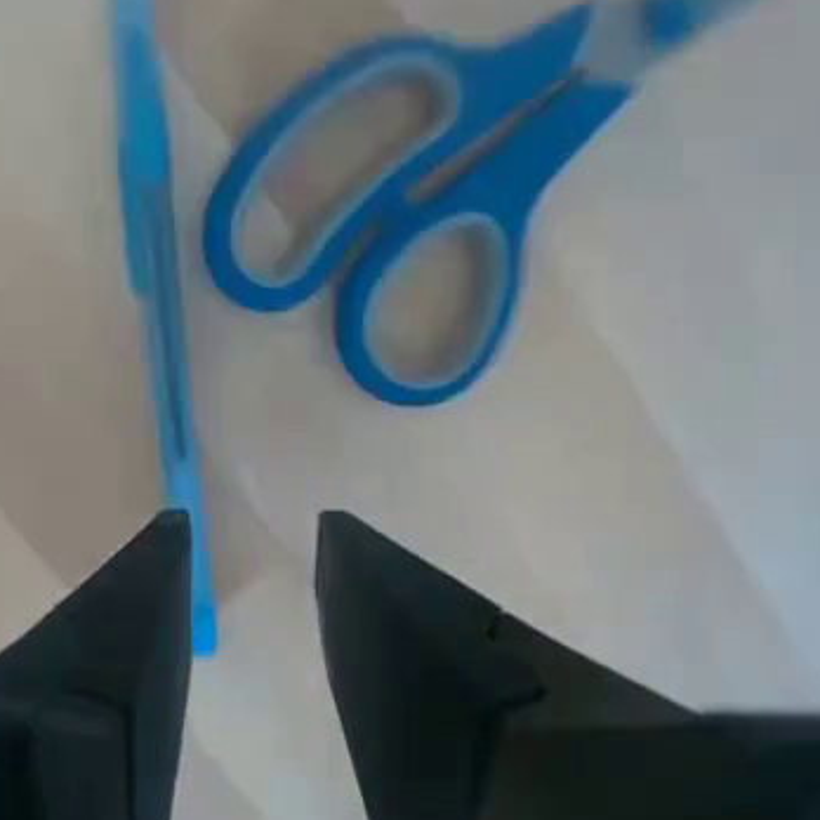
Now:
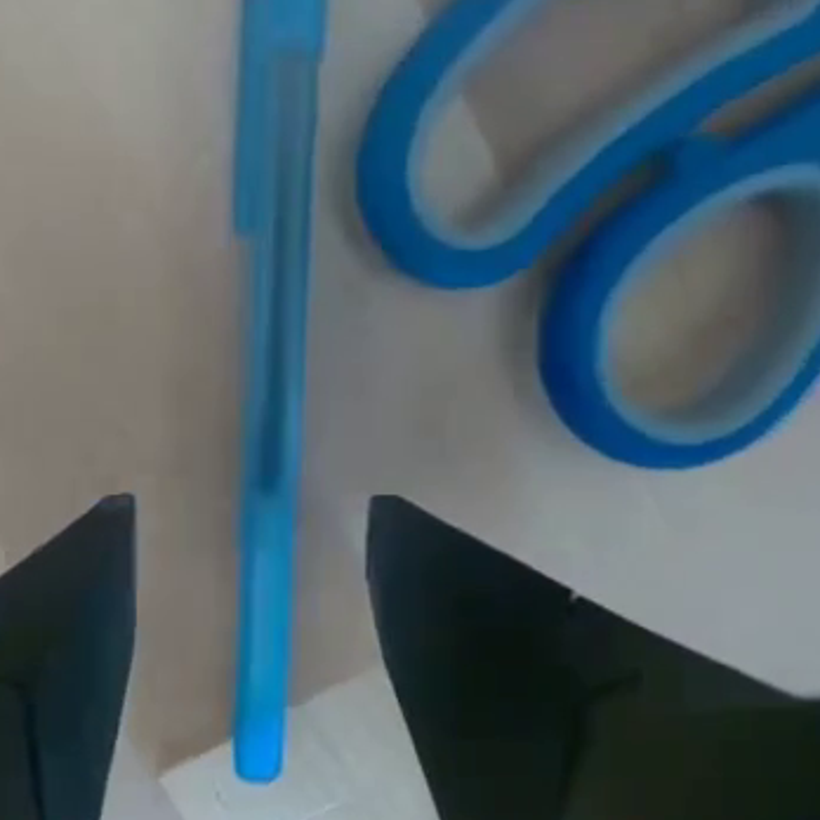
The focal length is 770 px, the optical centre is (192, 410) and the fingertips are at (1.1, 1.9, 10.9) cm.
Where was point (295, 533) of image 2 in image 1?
[201, 484]
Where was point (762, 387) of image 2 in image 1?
[469, 348]
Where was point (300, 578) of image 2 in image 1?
[209, 516]
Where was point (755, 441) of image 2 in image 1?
[471, 383]
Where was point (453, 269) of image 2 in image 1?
[270, 300]
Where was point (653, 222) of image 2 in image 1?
[385, 255]
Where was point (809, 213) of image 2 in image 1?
[478, 240]
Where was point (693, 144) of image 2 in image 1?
[403, 206]
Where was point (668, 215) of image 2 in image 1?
[393, 250]
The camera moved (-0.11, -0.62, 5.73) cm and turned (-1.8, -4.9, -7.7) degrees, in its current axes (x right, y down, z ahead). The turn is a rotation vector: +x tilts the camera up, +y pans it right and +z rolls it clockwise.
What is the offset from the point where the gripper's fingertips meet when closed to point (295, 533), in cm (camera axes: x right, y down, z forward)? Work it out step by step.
Same point in image 1: (201, 484)
Lens distortion: small
With the camera's turn undone = (201, 484) rotated by (1.8, 4.9, 7.7) degrees = (258, 465)
Parallax in y = 465 - 533 = -68 px
Pixels from centre = 465 - 410 = 55 px
Depth = (focal length * move down - pixels from centre * move ahead) / parallax = (770 * (-0.62) - 55 * 5.73) / (-68) = (-477.4 - 315.15) / (-68) = -792.55 / (-68) = 11.7 cm
Right of the camera = (x - centre x) * depth / focal length = (295 - 192) * 11.7 / 770 = 1.6 cm
Down from the camera = (y - centre y) * depth / focal length = (533 - 410) * 11.7 / 770 = 1.9 cm
Offset = (right, down, depth) - fingertips = (1.6, 1.9, 11.7) - (1.1, 1.9, 10.9) = (0.5, 0.0, 0.8) cm
Between the fingers? maybe
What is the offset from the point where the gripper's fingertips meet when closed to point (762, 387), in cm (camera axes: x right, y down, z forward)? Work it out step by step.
Same point in image 1: (469, 348)
Lens distortion: small
With the camera's turn undone = (469, 348) rotated by (1.8, 4.9, 7.7) degrees = (554, 365)
Parallax in x = 554 - 762 = -208 px
Pixels from centre = 554 - 192 = 362 px
Depth = (focal length * move right - pixels from centre * move ahead) / parallax = (770 * (-0.11) - 362 * 5.73) / (-208) = (-84.7 - 2074.26) / (-208) = -2158.96 / (-208) = 10.4 cm
Right of the camera = (x - centre x) * depth / focal length = (762 - 192) * 10.4 / 770 = 7.7 cm
Down from the camera = (y - centre y) * depth / focal length = (387 - 410) * 10.4 / 770 = -0.3 cm
Offset = (right, down, depth) - fingertips = (7.7, -0.3, 10.4) - (1.1, 1.9, 10.9) = (6.6, -2.2, -0.5) cm
Between the fingers? no
